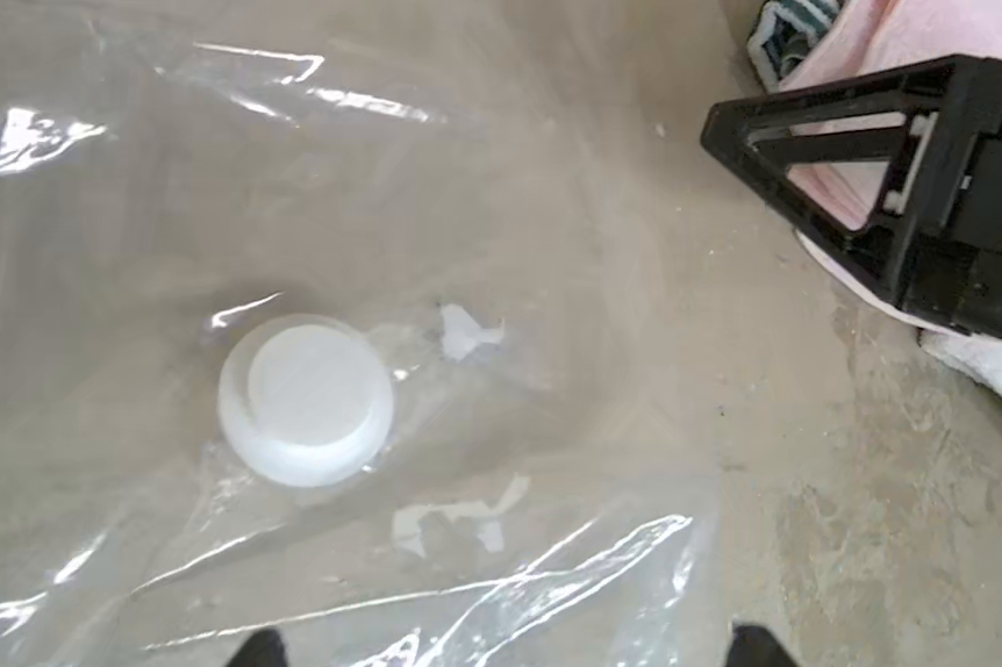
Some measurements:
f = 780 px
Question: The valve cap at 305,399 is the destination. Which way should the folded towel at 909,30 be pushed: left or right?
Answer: left

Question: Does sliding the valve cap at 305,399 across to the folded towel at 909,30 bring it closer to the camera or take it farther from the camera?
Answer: farther

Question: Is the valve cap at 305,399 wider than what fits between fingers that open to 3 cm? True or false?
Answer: true

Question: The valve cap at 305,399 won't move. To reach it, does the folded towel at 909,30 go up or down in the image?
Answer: down

